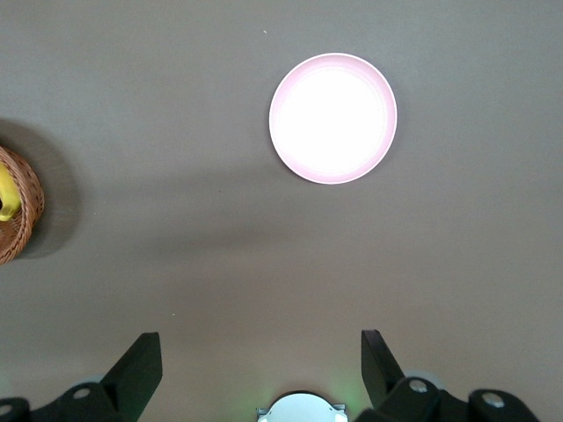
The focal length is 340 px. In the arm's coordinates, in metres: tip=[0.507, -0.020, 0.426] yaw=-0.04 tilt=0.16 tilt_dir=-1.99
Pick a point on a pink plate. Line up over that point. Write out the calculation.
Pink plate: at (333, 119)
Spot straight below the gripper: (289, 181)
Error right in the picture ≈ 0.070 m
Error up in the picture ≈ 0.101 m
Picture right, in the arm's axes = (cos(yaw), sin(yaw)) = (cos(-0.04), sin(-0.04)) = (0.999, -0.040)
Picture up, in the arm's axes = (-sin(yaw), cos(yaw)) = (0.040, 0.999)
Move = error right × picture right + error up × picture up = 0.070 × (0.999, -0.040) + 0.101 × (0.040, 0.999) = (0.074, 0.098) m
New position = tip + move = (0.507, -0.020) + (0.074, 0.098) = (0.581, 0.078) m
Length of the move = √(0.074² + 0.098²) = 0.123 m
Lined up to begin with (within 0.02 m)? 0.123 ≥ 0.02, so no
